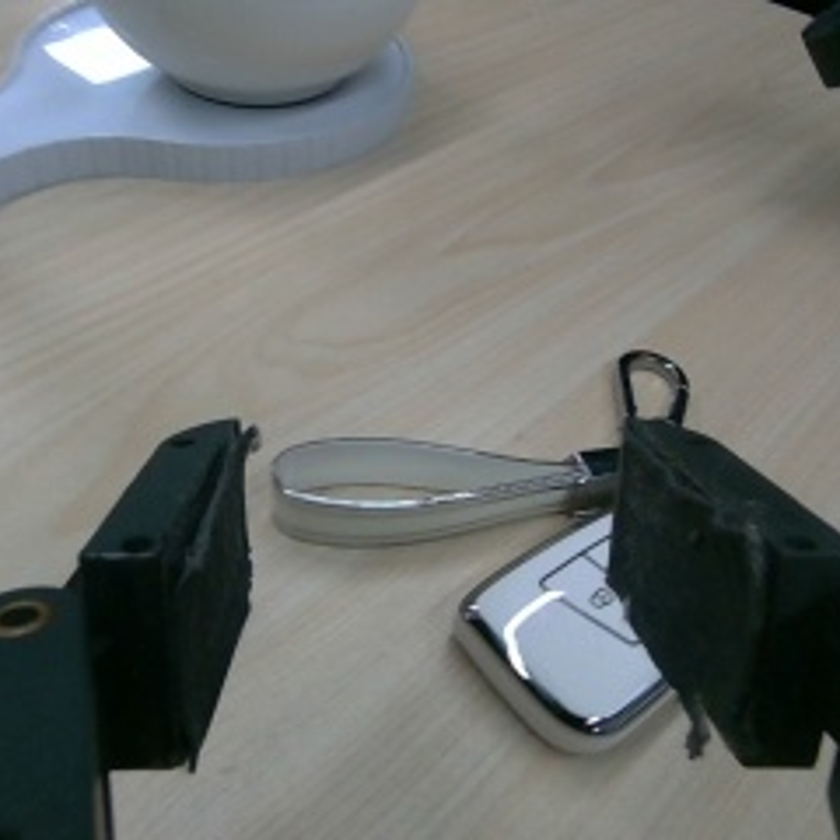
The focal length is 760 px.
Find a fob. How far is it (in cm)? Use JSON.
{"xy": [547, 638], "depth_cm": 15.1}
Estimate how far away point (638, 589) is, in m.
0.096
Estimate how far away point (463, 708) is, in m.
0.157
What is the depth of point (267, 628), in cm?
16.7
